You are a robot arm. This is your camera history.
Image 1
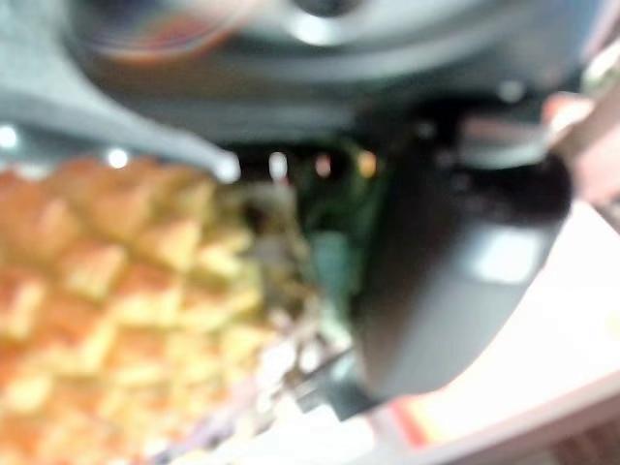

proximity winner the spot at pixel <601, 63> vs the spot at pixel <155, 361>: The spot at pixel <601, 63>
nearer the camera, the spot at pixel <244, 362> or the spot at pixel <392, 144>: The spot at pixel <392, 144>
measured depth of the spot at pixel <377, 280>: 65 mm
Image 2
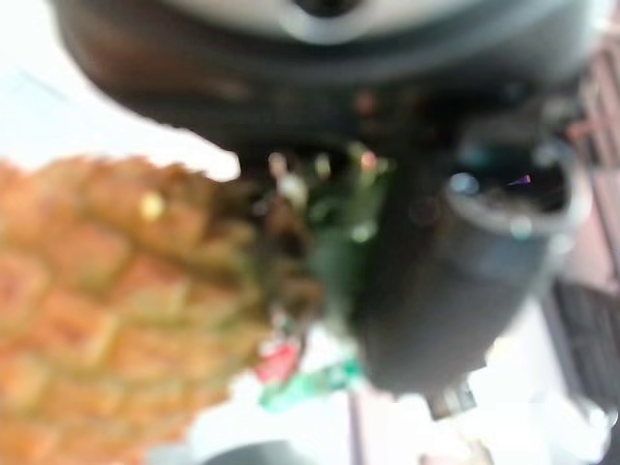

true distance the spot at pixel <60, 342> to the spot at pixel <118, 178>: 34 mm
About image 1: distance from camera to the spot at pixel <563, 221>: 46 mm
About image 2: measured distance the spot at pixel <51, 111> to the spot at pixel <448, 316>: 258 mm
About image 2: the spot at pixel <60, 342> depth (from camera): 56 mm
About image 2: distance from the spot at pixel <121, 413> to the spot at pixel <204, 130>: 66 mm
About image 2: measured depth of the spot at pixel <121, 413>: 67 mm
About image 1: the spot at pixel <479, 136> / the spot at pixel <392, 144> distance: 16 mm
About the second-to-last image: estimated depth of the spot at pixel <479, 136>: 51 mm
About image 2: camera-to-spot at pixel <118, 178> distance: 62 mm
